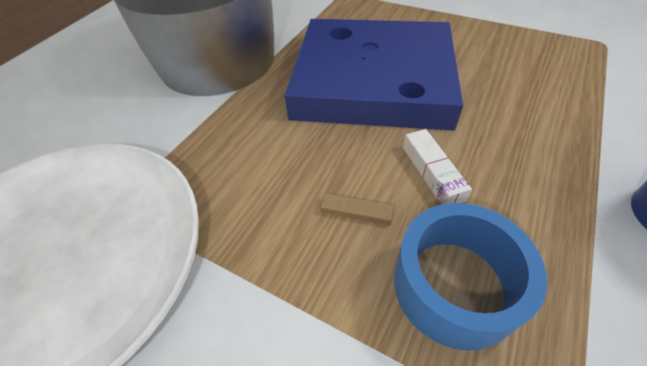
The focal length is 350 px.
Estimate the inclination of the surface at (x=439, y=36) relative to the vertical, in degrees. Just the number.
90
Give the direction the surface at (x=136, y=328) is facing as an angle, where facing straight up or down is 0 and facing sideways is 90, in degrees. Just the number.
21
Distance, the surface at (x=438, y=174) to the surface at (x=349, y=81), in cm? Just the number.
15.5
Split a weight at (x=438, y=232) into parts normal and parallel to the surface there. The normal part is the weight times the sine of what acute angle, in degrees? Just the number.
0
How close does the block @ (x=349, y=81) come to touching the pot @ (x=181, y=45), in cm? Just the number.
4.2
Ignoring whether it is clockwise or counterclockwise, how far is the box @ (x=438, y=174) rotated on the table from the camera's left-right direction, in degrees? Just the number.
72
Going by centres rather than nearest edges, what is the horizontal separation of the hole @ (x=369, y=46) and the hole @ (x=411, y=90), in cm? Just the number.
10.2
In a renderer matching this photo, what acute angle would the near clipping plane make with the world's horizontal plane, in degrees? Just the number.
39
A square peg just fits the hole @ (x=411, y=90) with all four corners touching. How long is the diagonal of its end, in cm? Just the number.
2.9
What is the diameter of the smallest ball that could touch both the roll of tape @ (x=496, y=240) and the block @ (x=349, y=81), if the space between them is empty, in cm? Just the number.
13.8
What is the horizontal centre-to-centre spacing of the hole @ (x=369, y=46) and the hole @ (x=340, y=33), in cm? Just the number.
5.2
